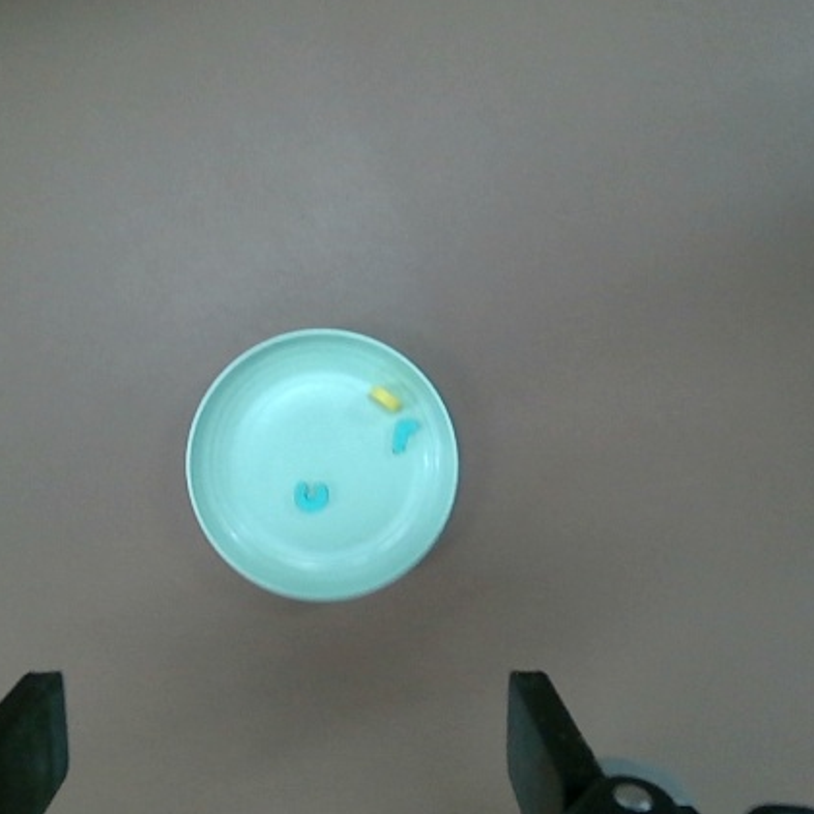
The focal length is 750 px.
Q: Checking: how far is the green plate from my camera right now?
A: 56.6 centimetres.
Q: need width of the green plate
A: 19.7 centimetres wide.
